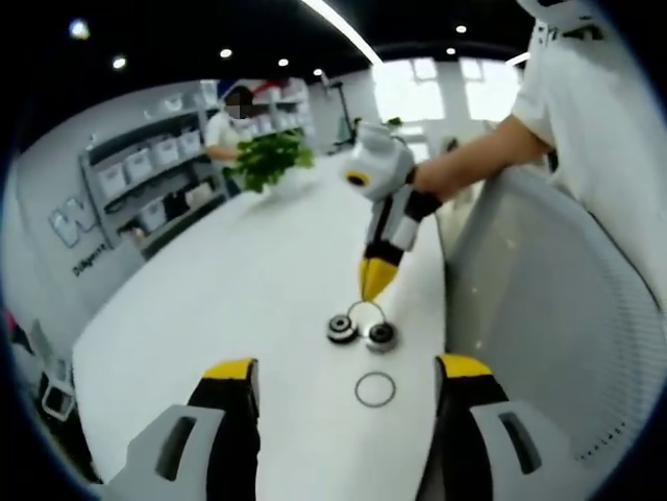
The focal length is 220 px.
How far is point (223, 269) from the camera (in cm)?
51.6
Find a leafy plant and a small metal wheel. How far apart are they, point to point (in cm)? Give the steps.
Leafy plant: at (267, 157), depth ≈ 75.4 cm
Small metal wheel: at (341, 329), depth ≈ 27.1 cm
Difference across the image ≈ 55.0 cm
Depth difference = 75.4 - 27.1 = 48.3 cm
Straight-line distance = √(difference across the image² + depth difference²) = √(55.0² + 48.3²) = 73.2 cm
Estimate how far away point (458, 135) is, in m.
3.717
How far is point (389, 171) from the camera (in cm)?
21.6
